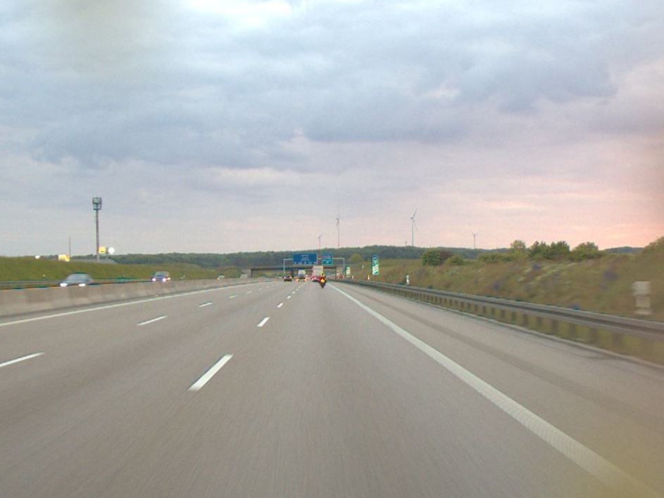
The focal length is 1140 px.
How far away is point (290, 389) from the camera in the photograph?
15.0 metres

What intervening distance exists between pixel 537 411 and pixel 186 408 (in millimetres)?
3941

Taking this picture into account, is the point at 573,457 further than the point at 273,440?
No

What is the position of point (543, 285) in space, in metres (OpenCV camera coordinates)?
(8.35, 1.35, 45.17)

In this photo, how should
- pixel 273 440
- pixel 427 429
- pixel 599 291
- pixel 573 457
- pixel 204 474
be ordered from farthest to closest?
pixel 599 291
pixel 427 429
pixel 273 440
pixel 573 457
pixel 204 474

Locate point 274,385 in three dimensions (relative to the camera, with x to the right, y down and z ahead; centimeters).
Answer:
(-78, 177, 1558)

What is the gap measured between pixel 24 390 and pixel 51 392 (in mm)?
539

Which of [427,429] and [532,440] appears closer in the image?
[532,440]

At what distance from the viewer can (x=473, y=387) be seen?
15465 millimetres

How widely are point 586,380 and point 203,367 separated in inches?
238

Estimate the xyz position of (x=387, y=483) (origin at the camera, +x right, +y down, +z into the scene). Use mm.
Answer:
(406, 1627, 8307)

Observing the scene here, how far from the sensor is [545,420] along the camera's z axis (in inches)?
471

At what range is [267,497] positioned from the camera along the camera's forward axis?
7828 mm

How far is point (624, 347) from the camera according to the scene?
21864 mm

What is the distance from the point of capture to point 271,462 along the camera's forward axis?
367 inches

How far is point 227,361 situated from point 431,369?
348 cm

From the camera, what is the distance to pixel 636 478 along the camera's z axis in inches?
339

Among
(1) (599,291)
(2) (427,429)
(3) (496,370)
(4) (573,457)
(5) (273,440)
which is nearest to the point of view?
(4) (573,457)

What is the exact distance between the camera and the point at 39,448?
32.1 ft

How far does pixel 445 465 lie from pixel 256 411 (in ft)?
12.7

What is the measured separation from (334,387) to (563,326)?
14.8m

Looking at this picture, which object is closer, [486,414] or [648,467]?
[648,467]

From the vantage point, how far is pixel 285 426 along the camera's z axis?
11.3 m
